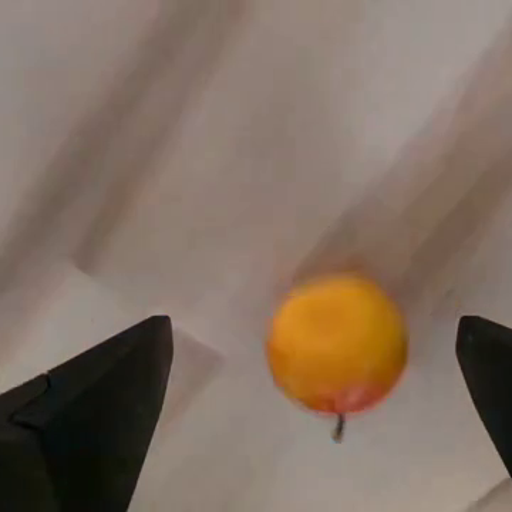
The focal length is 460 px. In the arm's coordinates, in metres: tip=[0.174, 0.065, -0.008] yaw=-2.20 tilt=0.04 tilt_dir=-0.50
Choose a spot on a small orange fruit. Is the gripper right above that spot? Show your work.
Small orange fruit: pixel (337, 342)
Spot straight below the gripper: (319, 340)
Gap right in the picture ≈ 0.003 m
Gap up in the picture ≈ 0.008 m
Picture right, in the arm's axes = (cos(yaw), sin(yaw)) = (cos(-2.20), sin(-2.20)) = (-0.589, -0.808)
Picture up, in the arm's axes = (-sin(yaw), cos(yaw)) = (0.808, -0.589)
Move = gap right × picture right + gap up × picture up = 0.003 × (-0.589, -0.808) + 0.008 × (0.808, -0.589) = (0.005, -0.007) m
Target = tip + move = (0.174, 0.065) + (0.005, -0.007) = (0.179, 0.058) m
Length of the move = √(0.005² + (-0.007)²) = 0.009 m
Lined up (within 0.02 m)? 0.009 < 0.02, so yes
